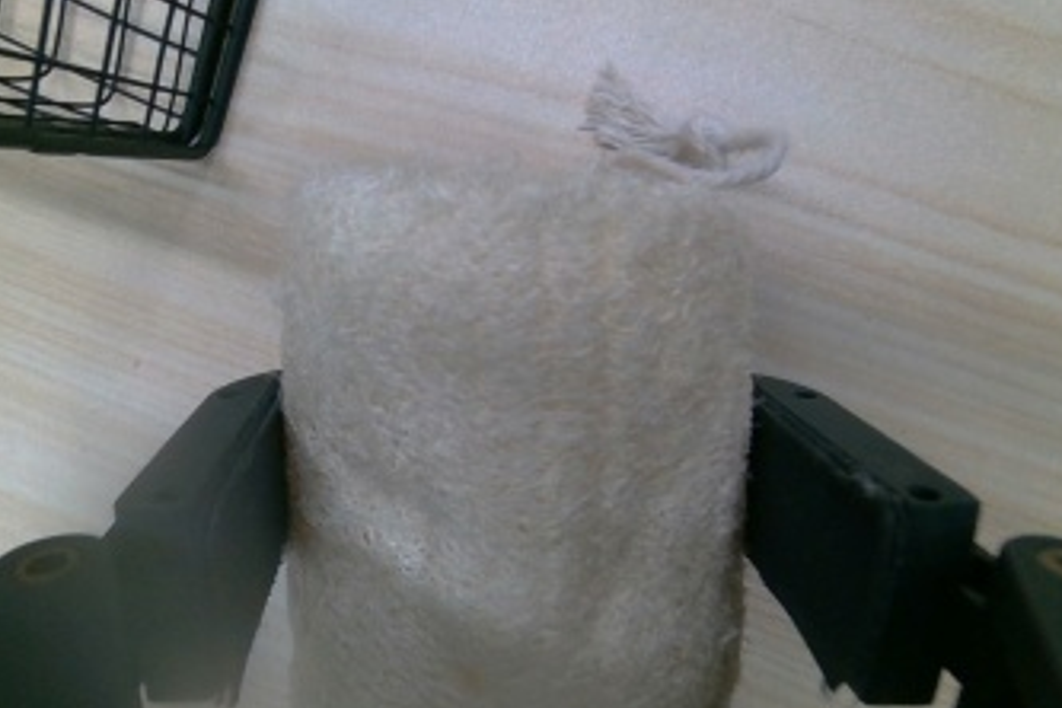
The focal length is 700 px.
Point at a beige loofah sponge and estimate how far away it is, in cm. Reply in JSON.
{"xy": [511, 473], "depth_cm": 7.5}
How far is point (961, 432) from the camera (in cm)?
12.3
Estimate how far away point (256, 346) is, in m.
0.14
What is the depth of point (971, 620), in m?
0.07
